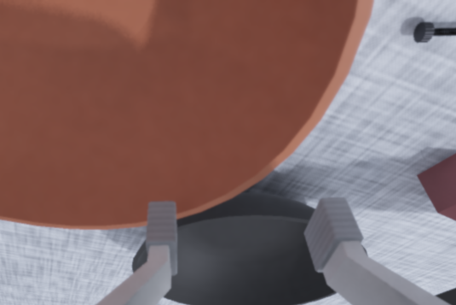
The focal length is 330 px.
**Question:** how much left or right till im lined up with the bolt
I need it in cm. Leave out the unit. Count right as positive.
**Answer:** 6.8

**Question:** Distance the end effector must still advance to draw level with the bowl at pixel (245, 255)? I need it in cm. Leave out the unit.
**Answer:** 5.9

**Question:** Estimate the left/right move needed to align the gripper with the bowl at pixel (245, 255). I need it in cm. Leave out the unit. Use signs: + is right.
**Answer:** 2.8

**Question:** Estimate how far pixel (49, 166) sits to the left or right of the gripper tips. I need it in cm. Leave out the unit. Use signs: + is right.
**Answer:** -7.7

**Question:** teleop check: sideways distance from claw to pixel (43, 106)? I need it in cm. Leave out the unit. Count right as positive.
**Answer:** -7.9

